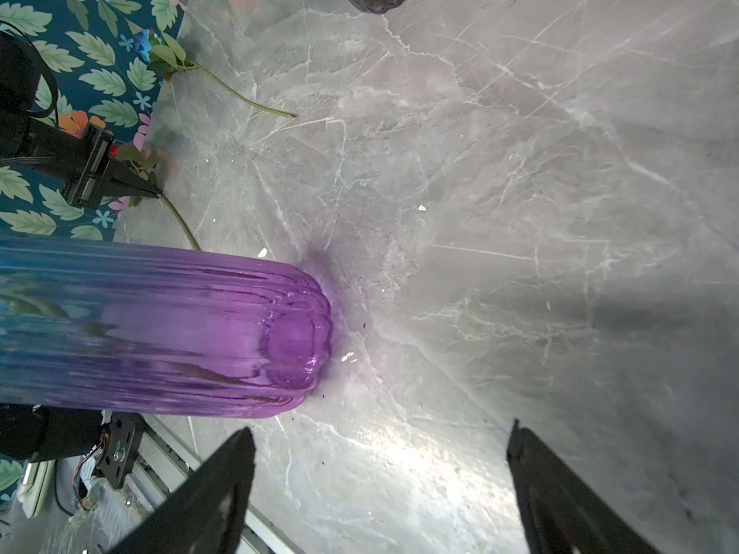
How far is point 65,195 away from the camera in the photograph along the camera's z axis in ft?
1.39

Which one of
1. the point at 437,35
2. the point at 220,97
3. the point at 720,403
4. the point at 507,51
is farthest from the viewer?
the point at 220,97

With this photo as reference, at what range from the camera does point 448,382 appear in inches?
7.16

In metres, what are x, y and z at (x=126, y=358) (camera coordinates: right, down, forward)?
(-0.124, 0.038, 0.160)

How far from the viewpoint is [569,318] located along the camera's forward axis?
0.15 meters

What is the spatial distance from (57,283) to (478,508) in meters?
0.23

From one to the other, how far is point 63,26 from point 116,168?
1.276 ft

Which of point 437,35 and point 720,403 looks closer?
point 720,403

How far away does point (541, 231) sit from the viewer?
17.0 cm

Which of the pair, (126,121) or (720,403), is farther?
(126,121)

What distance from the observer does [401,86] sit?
0.25 m

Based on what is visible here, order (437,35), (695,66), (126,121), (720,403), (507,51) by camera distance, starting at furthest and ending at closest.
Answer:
(126,121), (437,35), (507,51), (695,66), (720,403)

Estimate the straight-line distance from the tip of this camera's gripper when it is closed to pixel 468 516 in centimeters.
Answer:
10.6

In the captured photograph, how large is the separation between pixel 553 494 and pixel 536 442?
0.50 inches

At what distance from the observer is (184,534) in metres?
0.07

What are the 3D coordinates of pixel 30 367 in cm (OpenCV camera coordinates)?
(-15.4, 3.8, 14.3)

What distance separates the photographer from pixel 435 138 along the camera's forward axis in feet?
0.73

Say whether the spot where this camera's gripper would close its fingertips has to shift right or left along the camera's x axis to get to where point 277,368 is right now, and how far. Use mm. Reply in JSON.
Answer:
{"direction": "left", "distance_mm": 60}

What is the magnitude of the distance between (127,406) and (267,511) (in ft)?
0.45

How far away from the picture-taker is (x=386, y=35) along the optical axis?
0.902 feet

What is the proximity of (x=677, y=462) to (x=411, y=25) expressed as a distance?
0.32 m

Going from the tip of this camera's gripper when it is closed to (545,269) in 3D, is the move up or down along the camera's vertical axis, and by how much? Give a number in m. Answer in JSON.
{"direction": "up", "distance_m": 0.052}

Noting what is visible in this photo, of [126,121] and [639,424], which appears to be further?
[126,121]

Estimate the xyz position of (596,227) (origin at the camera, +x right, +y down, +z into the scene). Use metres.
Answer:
(0.115, -0.024, 0.156)

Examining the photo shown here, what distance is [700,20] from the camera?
0.485 ft

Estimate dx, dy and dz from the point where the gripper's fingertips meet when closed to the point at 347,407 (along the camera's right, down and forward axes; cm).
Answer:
(-1.7, 3.6, 12.2)

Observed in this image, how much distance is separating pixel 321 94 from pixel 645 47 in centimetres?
25.5
